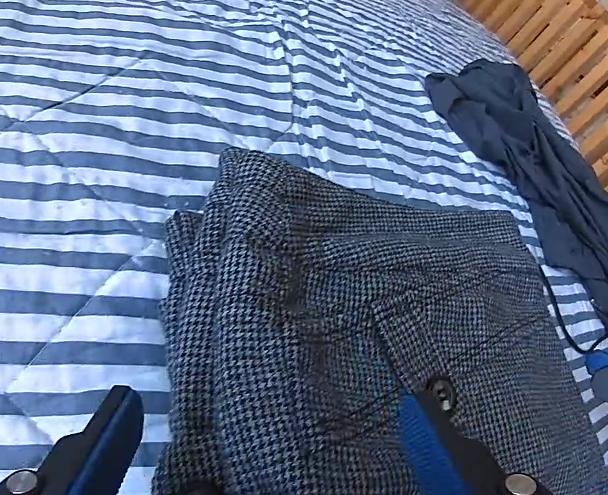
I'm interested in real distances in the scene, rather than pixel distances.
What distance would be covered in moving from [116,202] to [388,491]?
17.9 centimetres

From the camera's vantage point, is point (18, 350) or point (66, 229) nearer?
point (18, 350)

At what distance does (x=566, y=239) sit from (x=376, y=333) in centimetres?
32.9

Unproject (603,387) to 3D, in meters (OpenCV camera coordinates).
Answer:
(0.176, 0.078, 0.204)

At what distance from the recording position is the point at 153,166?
0.753 ft

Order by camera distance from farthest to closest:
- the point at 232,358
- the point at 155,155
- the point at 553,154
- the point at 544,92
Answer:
the point at 544,92
the point at 553,154
the point at 155,155
the point at 232,358

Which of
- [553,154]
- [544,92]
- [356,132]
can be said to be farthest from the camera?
[544,92]

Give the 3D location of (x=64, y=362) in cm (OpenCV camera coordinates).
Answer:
(-9.7, 4.6, 15.6)

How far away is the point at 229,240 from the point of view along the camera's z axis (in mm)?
167

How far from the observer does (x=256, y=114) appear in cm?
29.4

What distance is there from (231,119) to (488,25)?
1.021 meters

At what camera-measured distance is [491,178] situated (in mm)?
424

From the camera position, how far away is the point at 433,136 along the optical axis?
1.341 feet

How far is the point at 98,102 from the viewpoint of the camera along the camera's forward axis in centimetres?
23.4

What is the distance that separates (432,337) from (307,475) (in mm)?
101

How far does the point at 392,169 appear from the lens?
338mm

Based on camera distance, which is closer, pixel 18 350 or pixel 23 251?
pixel 18 350

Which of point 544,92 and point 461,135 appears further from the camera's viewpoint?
point 544,92

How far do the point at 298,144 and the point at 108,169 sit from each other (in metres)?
0.132

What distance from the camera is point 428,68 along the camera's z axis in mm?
498

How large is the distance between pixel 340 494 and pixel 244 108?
0.813 feet

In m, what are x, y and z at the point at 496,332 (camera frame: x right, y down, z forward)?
(0.103, 0.044, 0.217)

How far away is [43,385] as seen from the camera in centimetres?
14.7
